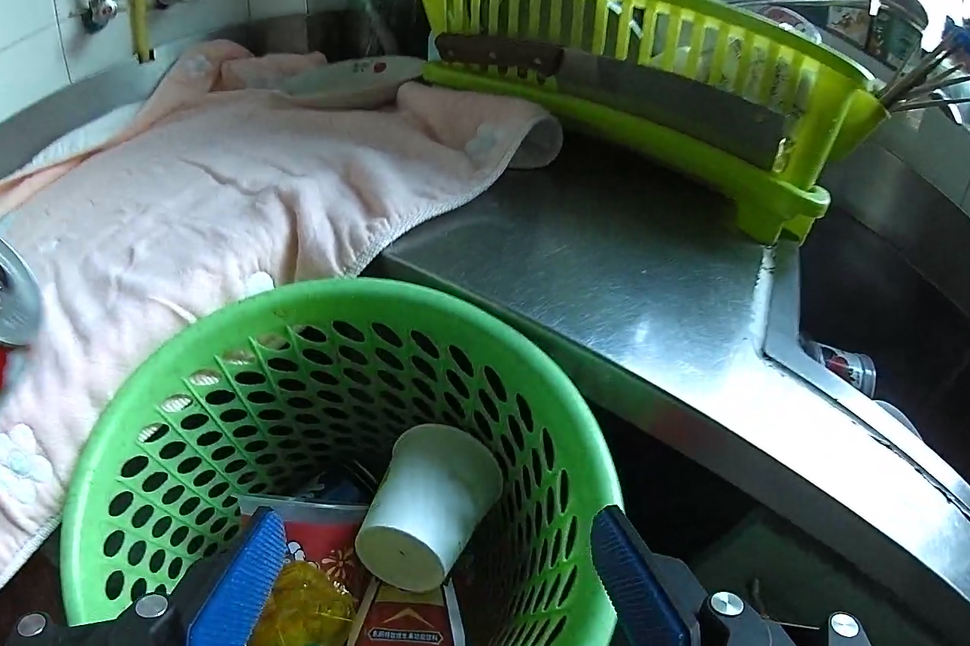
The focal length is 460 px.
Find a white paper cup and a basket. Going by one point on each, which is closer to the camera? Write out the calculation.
White paper cup: pixel (442, 483), depth ≈ 25.3 cm
Basket: pixel (295, 378), depth ≈ 29.1 cm
Compare the depths: 25.3 < 29.1
Answer: white paper cup
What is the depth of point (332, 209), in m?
0.279
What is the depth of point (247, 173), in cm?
32.3
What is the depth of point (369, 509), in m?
0.247
